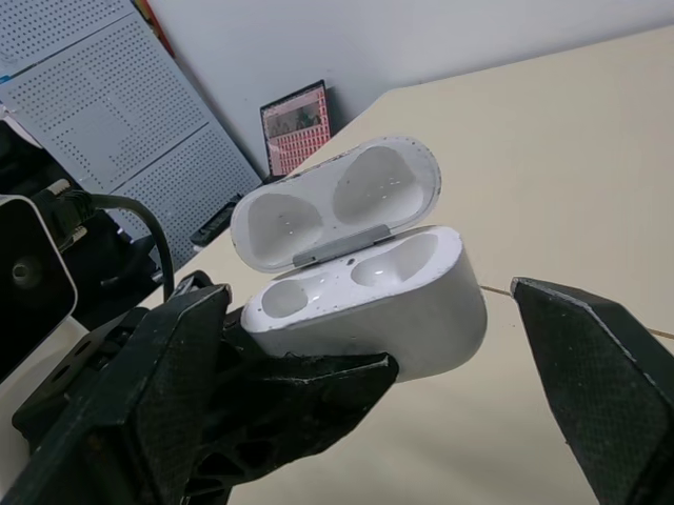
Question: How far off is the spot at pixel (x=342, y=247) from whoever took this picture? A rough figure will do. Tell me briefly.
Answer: 103 mm, roughly.

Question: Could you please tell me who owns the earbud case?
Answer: I'm afraid I can't tell who owns it from a photo.

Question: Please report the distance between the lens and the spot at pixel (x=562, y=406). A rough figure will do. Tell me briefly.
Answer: I'd estimate 82 mm.

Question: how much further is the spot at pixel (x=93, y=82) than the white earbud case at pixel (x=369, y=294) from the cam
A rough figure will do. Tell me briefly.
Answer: Approximately 1012 mm.

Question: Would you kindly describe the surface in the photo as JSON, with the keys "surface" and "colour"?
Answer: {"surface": "tabletop", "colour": "cream"}

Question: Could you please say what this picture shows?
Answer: An open, empty white earbud case is by a black gripper over a pale tabletop, with a perforated grey panel and a small calendar-like item in the background.

